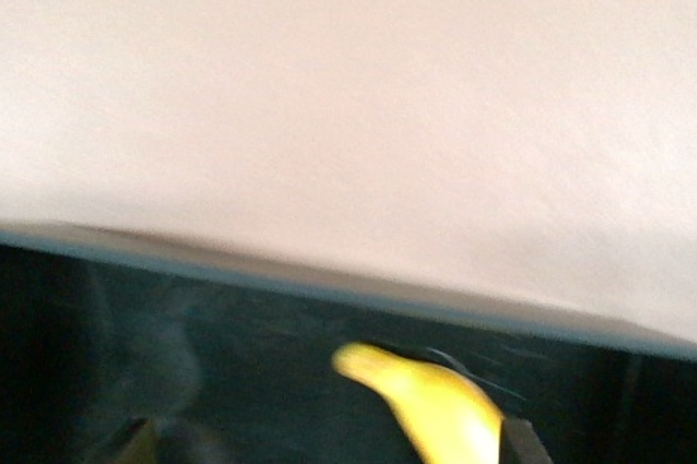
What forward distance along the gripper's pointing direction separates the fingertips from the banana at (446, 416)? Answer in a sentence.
The gripper's remaining advance to be level with the banana at (446, 416) is 0.091 m.
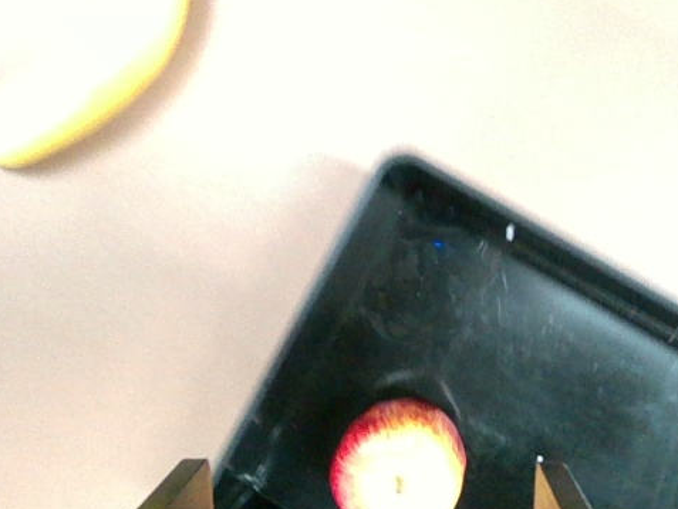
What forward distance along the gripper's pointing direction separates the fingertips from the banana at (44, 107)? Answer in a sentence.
The gripper's remaining advance to be level with the banana at (44, 107) is 0.184 m.
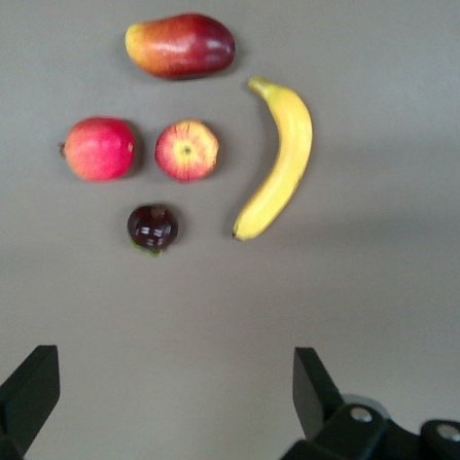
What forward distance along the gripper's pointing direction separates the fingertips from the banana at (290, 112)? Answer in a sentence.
The gripper's remaining advance to be level with the banana at (290, 112) is 0.297 m.
